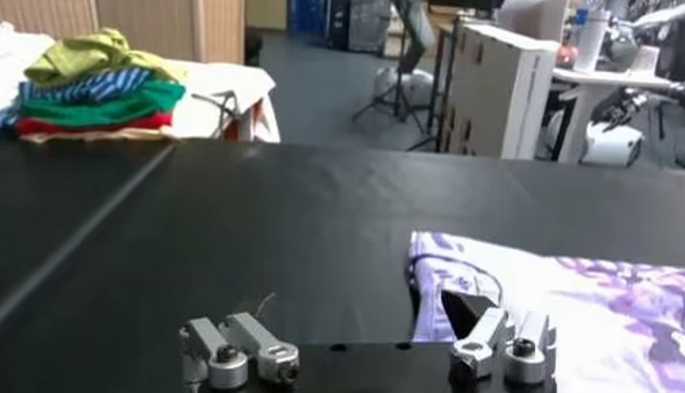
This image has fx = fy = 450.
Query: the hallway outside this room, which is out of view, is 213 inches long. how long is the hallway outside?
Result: the hallway is 213 inches long.
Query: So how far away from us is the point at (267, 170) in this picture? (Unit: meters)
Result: 0.634 m
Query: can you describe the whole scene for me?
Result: a black work surface fills most of the view, with a white and purple patterned piece of fabric lying on the right and silver and black gripper parts along the bottom edge. at the back left there's a stack of colorful folded cloth next to some white material. behind that is a cluttered room with a grey floor, boxes and various bits of equipment.
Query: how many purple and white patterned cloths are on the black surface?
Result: there's one.
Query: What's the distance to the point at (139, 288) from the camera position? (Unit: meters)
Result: 0.397 m
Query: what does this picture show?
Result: it shows a robot's view over a black table with a purple and white patterned cloth on it, a pile of folded fabrics at the back left and a messy workspace behind.
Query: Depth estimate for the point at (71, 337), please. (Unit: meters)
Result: 0.343 m
